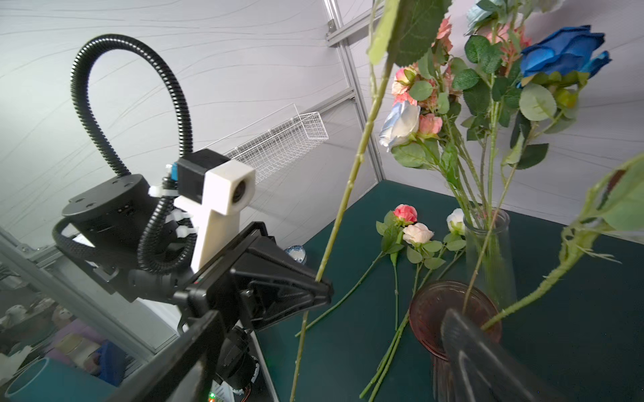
Looking at this photo, what's the depth of the spot at (183, 233)? Reply in plain English. The picture puts the spot at (183, 233) at a depth of 0.217 metres.
Guess how far the spot at (412, 148) is from the lens. Reply in plain English. The z-distance from the camera to the spot at (412, 148) is 0.367 metres.
Determine the distance from the spot at (61, 35) to the spot at (412, 148). Reply in plain English. The 3D distance between the spot at (61, 35) and the spot at (412, 148) comes to 0.823 metres.
Which is closest to the camera between the spot at (313, 61) and the spot at (61, 35)? Reply in plain English. Comparing the spot at (313, 61) with the spot at (61, 35), the nearer to the camera is the spot at (61, 35).
When you look at this picture and think about how far things are from the camera, which would you say is nearer, the spot at (150, 339) or the spot at (81, 32)? Reply in plain English. Of the spot at (150, 339) and the spot at (81, 32), the lower depth value goes to the spot at (81, 32).
Please tell me the depth of the spot at (274, 189) as seen from the camera. Reply in plain English. From the viewpoint of this photo, the spot at (274, 189) is 0.832 metres away.
Determine the distance from the spot at (274, 189) to the spot at (81, 32). Reply in plain English. The distance of the spot at (274, 189) from the spot at (81, 32) is about 0.599 metres.
